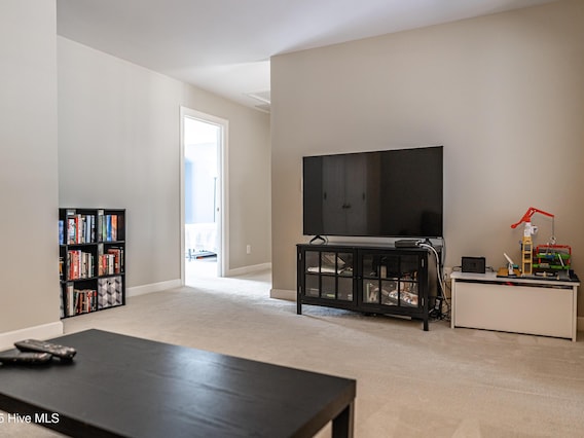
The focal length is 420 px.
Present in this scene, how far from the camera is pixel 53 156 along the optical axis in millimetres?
3089

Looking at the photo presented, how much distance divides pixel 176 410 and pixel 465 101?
3.39 meters

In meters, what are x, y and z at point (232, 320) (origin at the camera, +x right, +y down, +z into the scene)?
(-0.49, 0.84, 3.53)

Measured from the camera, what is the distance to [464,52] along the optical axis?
3568mm

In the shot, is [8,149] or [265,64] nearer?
[8,149]

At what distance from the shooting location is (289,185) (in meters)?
4.41

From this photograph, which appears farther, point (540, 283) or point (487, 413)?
point (540, 283)

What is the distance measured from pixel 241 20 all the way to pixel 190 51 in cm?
93

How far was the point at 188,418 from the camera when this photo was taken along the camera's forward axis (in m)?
1.00

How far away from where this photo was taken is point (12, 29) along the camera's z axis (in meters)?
2.84

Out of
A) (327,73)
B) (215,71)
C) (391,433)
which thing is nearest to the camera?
(391,433)

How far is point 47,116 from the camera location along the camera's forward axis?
3.04 meters

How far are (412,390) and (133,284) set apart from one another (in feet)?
11.5

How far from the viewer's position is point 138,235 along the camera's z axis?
4.76 m

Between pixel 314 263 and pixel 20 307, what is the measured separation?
2.22 meters

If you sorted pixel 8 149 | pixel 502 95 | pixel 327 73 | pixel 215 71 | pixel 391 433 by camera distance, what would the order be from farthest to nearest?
1. pixel 215 71
2. pixel 327 73
3. pixel 502 95
4. pixel 8 149
5. pixel 391 433

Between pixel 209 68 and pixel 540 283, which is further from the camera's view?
pixel 209 68

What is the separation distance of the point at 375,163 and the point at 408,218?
1.79 ft

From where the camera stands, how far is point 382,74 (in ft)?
12.8

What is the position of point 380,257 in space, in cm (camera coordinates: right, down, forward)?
(72, 31, 341)

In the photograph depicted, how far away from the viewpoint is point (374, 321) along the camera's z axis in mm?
3495

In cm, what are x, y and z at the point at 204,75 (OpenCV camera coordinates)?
(-105, -172, 509)

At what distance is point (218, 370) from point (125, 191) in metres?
3.74
